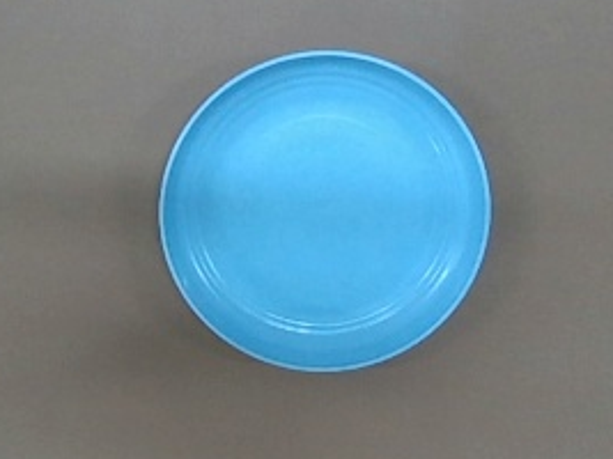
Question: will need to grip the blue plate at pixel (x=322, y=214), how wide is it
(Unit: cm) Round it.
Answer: 20 cm

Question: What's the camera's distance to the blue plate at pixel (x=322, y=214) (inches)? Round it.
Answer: 22 in

